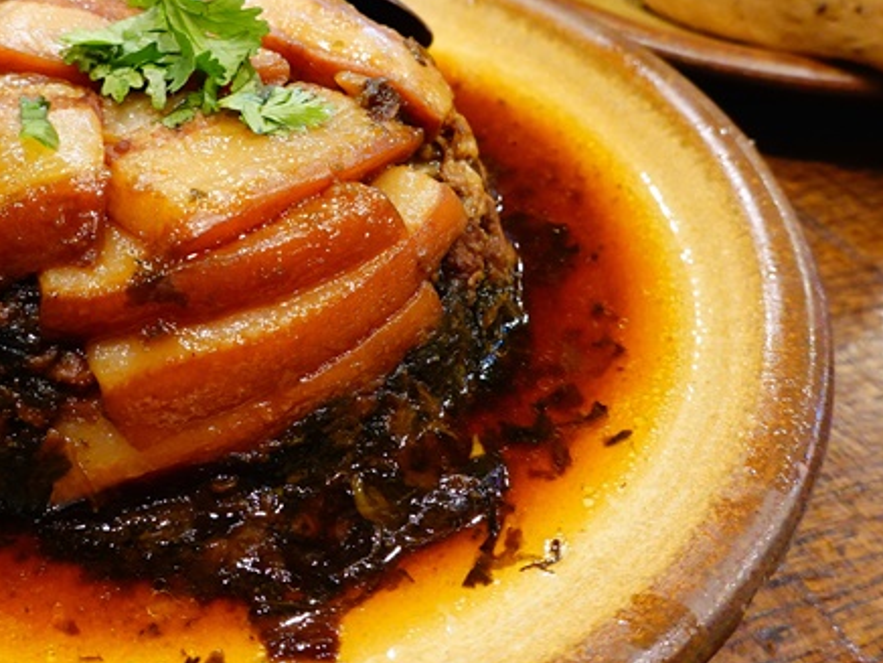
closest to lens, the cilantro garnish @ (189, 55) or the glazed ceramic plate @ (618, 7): the cilantro garnish
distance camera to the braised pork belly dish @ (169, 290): 22.6 centimetres
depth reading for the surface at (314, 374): 23.7 centimetres
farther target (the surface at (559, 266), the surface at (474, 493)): the surface at (559, 266)
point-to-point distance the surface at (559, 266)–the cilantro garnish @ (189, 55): 9.7 centimetres
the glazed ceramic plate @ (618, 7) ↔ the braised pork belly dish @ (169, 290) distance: 21.0 centimetres
